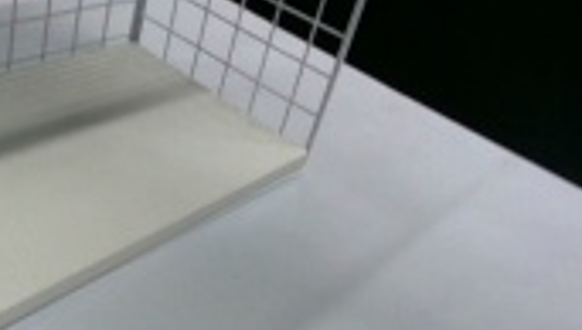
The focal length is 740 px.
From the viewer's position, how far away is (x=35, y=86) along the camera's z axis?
41.6 cm

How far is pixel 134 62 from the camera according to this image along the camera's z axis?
1.562 ft

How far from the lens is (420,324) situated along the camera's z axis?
14.62 inches

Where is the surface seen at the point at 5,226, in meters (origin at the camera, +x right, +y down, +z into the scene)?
(-0.126, 0.027, 0.314)

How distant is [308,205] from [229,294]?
0.321ft

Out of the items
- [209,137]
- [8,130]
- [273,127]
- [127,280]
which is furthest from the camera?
[273,127]

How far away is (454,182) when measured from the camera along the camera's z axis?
505 millimetres

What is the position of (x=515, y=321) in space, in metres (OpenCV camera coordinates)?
(0.116, 0.082, 0.398)

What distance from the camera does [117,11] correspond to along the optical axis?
552 mm

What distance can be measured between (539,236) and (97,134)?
27.9 centimetres

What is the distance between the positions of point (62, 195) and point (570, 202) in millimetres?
352

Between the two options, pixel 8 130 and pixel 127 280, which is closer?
pixel 127 280

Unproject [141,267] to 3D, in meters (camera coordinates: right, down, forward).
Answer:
(-0.071, 0.048, 0.340)

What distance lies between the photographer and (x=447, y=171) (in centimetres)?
51.4

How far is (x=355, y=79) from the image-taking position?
600mm

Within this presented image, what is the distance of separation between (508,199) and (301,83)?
168 mm

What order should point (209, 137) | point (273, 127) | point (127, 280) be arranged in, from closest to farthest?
point (127, 280) → point (209, 137) → point (273, 127)

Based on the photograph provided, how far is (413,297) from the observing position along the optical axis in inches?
15.29

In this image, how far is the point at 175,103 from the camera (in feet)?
1.469

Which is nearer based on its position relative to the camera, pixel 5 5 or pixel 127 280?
pixel 127 280

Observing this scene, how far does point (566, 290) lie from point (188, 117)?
9.42 inches

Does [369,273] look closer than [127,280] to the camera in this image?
No

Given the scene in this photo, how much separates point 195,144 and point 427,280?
0.147 metres
